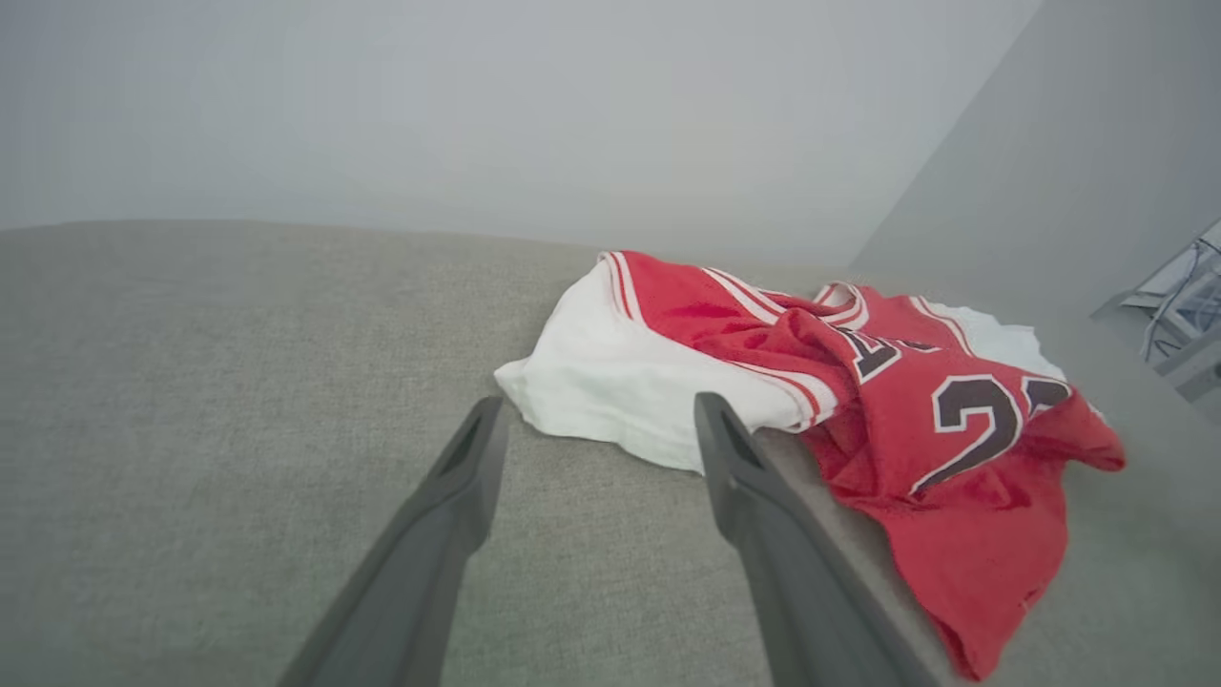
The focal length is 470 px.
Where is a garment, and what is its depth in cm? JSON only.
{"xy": [942, 423], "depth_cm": 20.3}
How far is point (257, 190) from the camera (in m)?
0.443
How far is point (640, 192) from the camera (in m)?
0.539
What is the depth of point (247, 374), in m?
0.212
